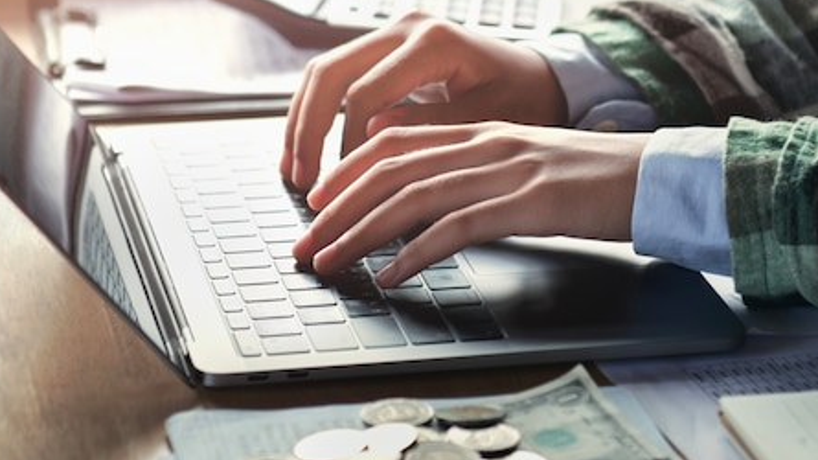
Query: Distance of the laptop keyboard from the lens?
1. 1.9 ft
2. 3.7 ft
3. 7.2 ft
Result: 2. 3.7 ft
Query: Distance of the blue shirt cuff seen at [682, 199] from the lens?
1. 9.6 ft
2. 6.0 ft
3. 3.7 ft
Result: 3. 3.7 ft
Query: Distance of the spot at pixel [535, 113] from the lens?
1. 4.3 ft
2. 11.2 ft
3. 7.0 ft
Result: 1. 4.3 ft
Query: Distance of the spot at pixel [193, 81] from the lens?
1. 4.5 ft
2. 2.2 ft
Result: 1. 4.5 ft
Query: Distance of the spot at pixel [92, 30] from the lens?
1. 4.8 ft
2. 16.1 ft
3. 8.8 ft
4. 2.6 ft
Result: 1. 4.8 ft
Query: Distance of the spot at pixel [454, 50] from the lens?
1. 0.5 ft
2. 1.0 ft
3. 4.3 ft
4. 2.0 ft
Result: 3. 4.3 ft
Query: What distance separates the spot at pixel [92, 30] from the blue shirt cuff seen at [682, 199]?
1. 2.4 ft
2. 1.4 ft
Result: 2. 1.4 ft
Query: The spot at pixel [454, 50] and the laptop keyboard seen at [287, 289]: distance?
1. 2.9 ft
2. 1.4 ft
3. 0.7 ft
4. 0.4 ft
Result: 3. 0.7 ft
